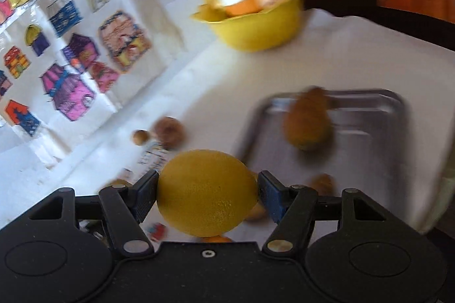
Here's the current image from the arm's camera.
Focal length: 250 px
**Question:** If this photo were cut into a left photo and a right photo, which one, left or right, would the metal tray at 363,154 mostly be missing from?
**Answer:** Left

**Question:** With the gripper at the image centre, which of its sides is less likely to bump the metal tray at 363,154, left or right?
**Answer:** Left

